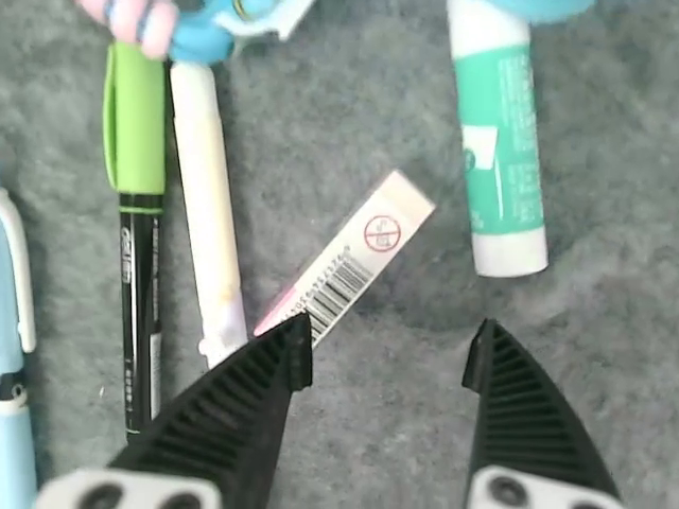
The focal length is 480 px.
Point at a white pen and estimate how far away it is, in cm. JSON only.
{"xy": [194, 90], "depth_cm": 13.1}
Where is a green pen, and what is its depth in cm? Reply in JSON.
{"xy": [135, 79], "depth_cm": 12.9}
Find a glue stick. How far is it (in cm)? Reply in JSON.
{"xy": [489, 37], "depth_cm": 12.5}
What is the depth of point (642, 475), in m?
0.17
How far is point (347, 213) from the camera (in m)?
0.15
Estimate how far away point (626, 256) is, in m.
0.15
